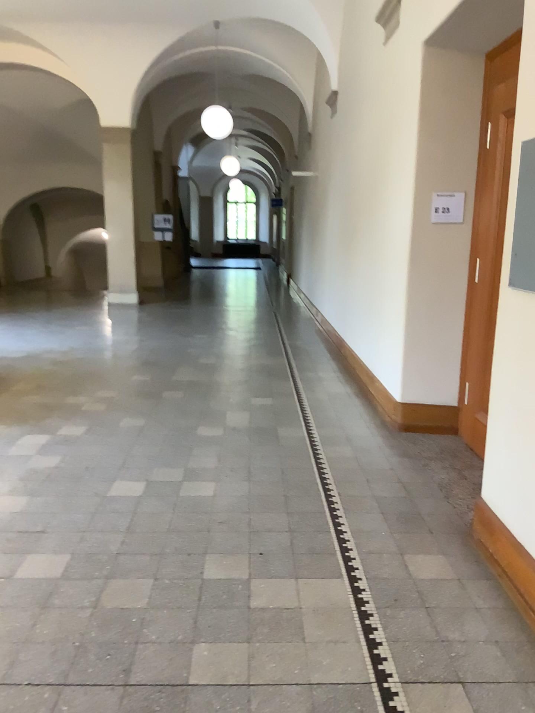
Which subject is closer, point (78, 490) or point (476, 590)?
point (476, 590)

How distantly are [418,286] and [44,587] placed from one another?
3082mm

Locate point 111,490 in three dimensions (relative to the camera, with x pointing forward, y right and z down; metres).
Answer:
(3.30, -0.86, 0.79)

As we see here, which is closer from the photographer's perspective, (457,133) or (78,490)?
(78,490)

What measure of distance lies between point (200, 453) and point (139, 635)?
68.5 inches

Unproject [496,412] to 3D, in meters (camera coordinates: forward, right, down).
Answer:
(2.66, 1.03, 0.29)

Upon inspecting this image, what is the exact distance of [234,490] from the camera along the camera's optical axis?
131 inches

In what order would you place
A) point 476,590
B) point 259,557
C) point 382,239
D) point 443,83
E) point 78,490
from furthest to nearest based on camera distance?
point 382,239, point 443,83, point 78,490, point 259,557, point 476,590

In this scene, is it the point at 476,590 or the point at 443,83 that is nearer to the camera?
the point at 476,590

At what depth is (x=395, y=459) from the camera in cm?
382

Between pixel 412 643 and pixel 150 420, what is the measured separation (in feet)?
9.03

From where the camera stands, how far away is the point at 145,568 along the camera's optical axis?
2553 mm

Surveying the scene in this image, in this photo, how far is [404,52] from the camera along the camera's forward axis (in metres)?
4.19

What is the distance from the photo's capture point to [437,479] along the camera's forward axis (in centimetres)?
352

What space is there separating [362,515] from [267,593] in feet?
2.76

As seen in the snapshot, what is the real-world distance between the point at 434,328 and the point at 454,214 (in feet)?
2.68

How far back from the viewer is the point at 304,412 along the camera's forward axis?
4652mm

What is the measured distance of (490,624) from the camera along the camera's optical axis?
222 cm

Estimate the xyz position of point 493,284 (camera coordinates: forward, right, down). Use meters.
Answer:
(3.75, 1.44, -0.41)

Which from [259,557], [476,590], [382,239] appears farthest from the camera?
[382,239]

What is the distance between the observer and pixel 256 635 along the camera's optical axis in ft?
7.02

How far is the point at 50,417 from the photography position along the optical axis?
4453 mm

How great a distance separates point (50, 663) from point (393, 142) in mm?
4013
